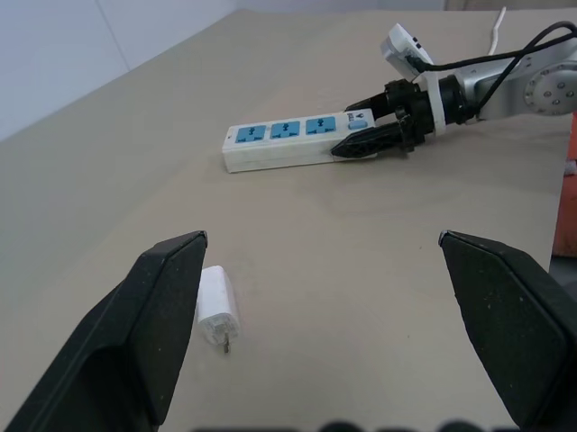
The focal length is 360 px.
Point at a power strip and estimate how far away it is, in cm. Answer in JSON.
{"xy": [288, 143], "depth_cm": 38.5}
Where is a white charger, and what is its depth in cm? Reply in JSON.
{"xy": [217, 307], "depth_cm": 24.3}
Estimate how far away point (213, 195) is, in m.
0.391
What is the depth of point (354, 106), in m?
0.413
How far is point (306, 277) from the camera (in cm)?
29.2
